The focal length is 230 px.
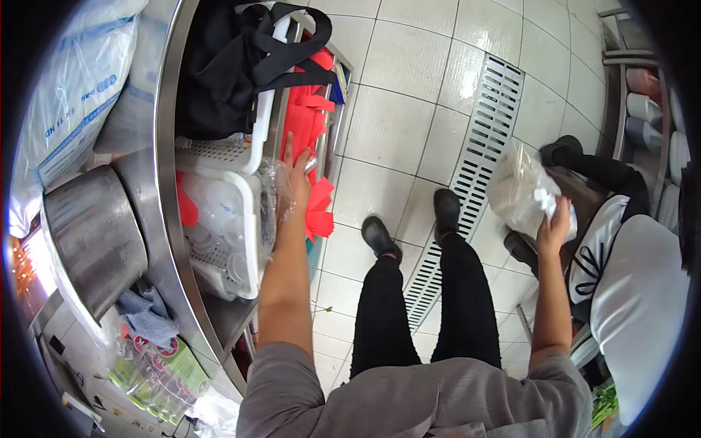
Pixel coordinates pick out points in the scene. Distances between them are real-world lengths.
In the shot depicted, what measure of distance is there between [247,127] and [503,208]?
1.666ft

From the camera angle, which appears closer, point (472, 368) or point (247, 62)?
point (247, 62)

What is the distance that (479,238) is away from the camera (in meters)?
0.916

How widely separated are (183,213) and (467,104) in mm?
939

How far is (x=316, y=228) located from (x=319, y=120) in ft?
0.911

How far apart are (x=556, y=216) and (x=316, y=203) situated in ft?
1.785

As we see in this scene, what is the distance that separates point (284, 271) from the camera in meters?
0.359

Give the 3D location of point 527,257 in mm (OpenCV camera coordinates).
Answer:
(749, 167, 756)

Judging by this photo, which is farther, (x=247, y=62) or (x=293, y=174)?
(x=293, y=174)

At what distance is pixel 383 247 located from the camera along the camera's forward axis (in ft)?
3.183

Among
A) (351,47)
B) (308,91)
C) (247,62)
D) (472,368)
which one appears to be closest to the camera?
(247,62)

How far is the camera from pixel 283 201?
1.380 feet

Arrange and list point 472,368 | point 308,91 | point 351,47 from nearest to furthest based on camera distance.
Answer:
point 472,368 < point 308,91 < point 351,47

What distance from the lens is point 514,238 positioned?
0.767 m

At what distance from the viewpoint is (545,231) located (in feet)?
1.039

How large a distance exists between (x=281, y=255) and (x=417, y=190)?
677 millimetres

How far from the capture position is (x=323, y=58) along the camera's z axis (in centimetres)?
38.8

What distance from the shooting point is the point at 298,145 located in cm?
48.6

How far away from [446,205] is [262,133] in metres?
0.799

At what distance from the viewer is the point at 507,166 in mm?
421

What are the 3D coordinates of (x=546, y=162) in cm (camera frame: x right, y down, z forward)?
(78.2, -23.2, 64.9)

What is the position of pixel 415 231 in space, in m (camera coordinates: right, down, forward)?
(0.270, 0.053, 0.975)
